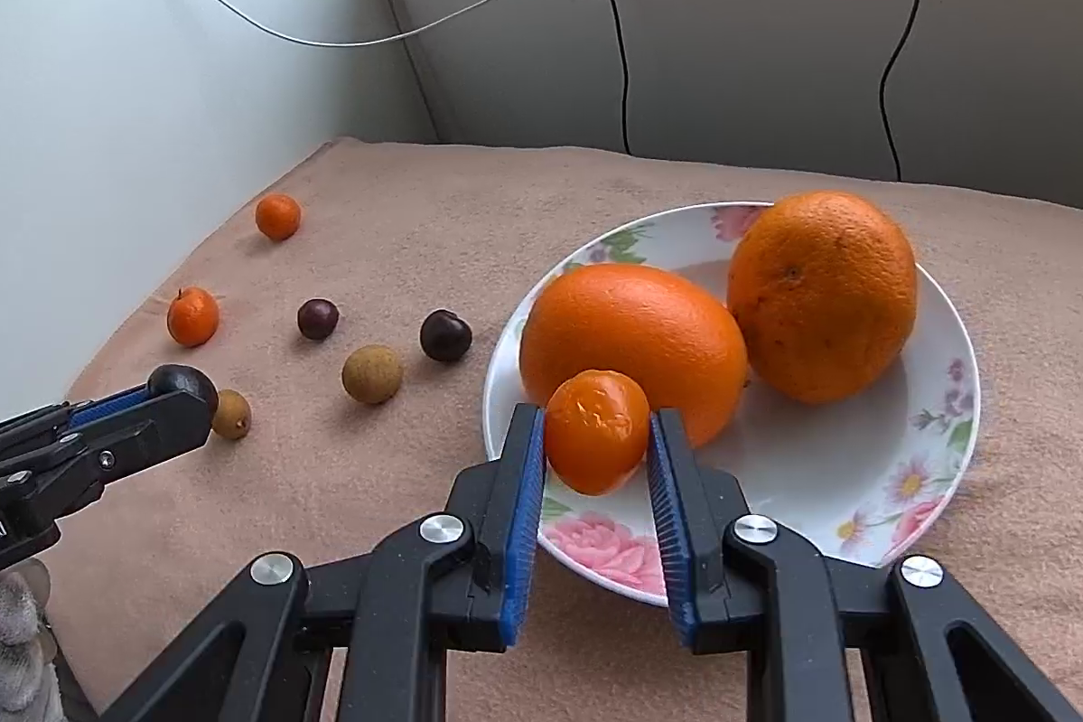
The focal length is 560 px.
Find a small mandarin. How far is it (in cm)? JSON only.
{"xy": [595, 429], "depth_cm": 11.2}
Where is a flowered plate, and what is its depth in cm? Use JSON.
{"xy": [938, 425], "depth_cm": 15.4}
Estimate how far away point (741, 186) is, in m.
0.314
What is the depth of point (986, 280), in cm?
22.1
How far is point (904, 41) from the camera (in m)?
0.308
